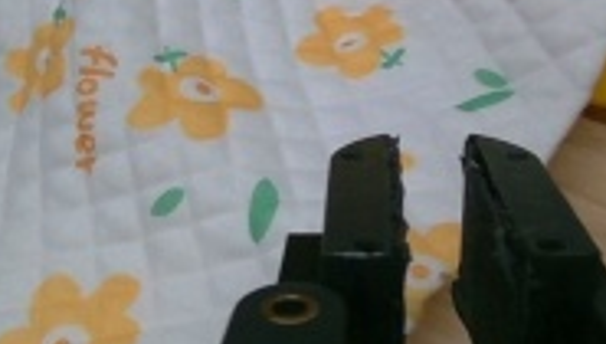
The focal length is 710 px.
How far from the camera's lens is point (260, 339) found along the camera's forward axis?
0.07 meters

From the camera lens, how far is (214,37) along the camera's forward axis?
181 mm

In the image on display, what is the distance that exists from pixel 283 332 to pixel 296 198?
84mm

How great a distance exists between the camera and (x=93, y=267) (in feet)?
0.50

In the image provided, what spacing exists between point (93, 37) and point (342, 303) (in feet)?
0.41

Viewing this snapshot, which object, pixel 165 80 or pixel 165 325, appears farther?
pixel 165 80

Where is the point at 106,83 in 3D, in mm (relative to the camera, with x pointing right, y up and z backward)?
(-45, 21, -168)

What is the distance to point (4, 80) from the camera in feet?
0.62

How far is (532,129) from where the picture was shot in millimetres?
156

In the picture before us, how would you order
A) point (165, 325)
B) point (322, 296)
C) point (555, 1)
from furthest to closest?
point (555, 1) → point (165, 325) → point (322, 296)

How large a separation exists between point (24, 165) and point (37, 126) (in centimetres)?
1.0

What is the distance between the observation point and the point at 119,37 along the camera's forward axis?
0.17m

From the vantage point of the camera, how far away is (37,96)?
0.18 m

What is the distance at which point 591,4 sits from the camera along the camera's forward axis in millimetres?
164

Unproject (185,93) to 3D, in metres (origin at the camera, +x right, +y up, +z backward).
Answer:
(-0.027, 0.018, -0.166)

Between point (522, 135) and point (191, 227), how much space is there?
74 millimetres

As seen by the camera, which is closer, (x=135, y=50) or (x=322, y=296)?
(x=322, y=296)

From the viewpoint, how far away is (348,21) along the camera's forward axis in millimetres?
189

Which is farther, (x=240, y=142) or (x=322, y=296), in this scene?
(x=240, y=142)

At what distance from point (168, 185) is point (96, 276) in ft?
0.08

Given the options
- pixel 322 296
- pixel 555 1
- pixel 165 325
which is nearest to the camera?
pixel 322 296

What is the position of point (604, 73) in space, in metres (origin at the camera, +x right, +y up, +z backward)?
(0.072, 0.023, -0.163)

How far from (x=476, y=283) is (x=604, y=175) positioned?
88mm
